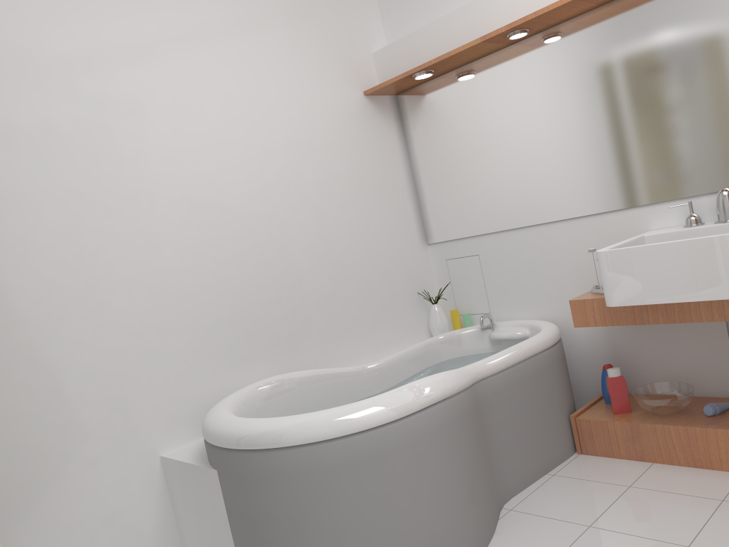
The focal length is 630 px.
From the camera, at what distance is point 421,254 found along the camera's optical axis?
367cm

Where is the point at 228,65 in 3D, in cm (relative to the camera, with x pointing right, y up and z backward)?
(-63, 96, -292)

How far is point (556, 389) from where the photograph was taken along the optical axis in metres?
2.82

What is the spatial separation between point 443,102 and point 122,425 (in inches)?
89.6

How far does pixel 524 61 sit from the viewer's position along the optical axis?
3053mm

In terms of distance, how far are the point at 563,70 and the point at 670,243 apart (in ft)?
3.64

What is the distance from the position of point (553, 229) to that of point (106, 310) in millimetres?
2083

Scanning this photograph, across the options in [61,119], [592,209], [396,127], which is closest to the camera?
[61,119]

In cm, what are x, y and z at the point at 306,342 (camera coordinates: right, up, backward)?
(-28, -33, -306)

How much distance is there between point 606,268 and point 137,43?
2098mm

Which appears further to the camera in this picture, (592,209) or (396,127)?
(396,127)

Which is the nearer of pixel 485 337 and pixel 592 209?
pixel 592 209

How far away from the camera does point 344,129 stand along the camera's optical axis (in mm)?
3367

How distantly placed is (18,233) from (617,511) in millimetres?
2375

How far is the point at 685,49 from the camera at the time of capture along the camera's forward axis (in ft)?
8.34

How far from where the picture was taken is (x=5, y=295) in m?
2.20

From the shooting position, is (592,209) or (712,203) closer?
(712,203)

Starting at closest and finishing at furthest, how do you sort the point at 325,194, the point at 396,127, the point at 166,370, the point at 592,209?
the point at 166,370 → the point at 592,209 → the point at 325,194 → the point at 396,127

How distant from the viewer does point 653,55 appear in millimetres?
2634

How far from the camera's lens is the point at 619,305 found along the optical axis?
2.39 m

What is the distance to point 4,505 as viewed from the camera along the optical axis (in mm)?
2135

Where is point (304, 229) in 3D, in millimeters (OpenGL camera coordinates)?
(-297, 216, -3115)

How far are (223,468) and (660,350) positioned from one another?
6.51 feet
